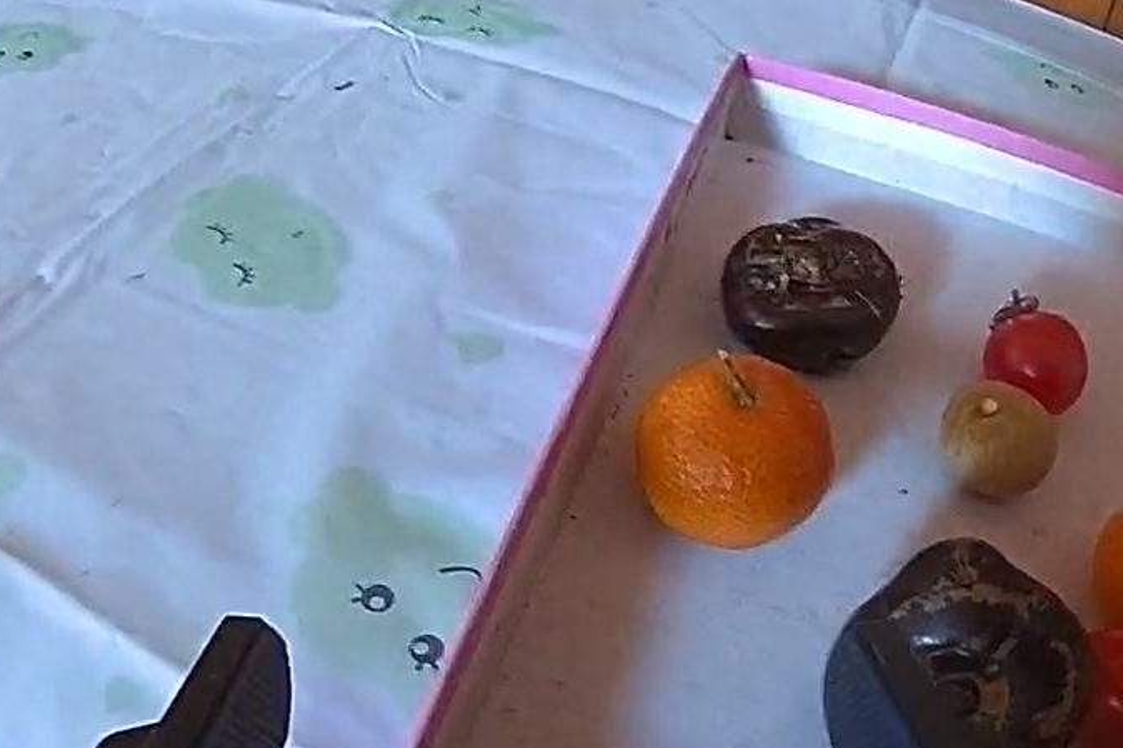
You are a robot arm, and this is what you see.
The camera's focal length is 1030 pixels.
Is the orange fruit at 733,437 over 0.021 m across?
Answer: Yes.
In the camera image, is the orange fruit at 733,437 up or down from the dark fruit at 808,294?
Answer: Down.
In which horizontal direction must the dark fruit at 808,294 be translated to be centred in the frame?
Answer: Left.
